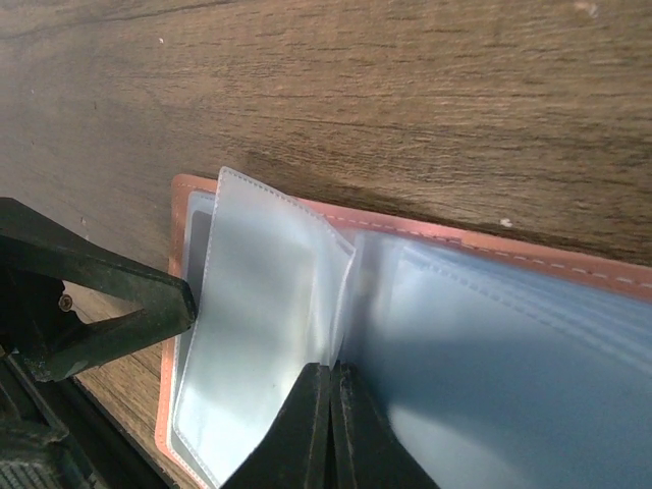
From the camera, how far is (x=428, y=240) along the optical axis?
0.268ft

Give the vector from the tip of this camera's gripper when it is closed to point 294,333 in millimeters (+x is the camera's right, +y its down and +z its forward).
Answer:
(-9, -13, 2)

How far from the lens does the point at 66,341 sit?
0.140 meters

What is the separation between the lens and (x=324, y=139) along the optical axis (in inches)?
3.86

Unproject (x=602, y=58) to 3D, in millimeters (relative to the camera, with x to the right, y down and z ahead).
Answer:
(44, -29, 62)

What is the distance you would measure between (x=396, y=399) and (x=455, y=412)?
13 mm

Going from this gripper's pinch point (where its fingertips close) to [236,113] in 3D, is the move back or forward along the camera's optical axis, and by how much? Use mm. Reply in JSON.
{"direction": "forward", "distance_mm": 22}

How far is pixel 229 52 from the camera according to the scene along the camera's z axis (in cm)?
11.7

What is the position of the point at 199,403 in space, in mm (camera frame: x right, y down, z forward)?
(-40, 51, 127)

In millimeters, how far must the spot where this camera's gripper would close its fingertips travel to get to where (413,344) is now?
27

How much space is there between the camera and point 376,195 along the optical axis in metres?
0.090

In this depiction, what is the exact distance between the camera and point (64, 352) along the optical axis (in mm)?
136

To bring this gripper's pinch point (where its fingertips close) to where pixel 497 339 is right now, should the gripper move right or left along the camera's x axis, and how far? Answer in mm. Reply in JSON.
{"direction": "right", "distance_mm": 30}

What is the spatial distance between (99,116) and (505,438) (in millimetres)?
190

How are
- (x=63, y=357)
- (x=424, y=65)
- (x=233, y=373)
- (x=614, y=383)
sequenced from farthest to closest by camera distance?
(x=63, y=357) > (x=233, y=373) > (x=424, y=65) > (x=614, y=383)

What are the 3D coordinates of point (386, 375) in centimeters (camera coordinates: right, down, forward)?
(1.3, 2.8, 8.5)

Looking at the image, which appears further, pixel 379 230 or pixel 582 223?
pixel 379 230

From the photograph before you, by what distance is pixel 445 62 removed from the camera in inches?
3.07

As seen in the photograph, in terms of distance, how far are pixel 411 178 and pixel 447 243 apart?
0.053 feet

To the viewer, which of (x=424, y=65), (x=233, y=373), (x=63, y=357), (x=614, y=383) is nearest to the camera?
(x=614, y=383)

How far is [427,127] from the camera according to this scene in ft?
0.267

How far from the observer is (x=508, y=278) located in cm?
7.1

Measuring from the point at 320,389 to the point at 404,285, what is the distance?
0.027 m

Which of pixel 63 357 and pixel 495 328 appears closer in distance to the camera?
pixel 495 328

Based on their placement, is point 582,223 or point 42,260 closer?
point 582,223

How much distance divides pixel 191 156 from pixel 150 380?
98 mm
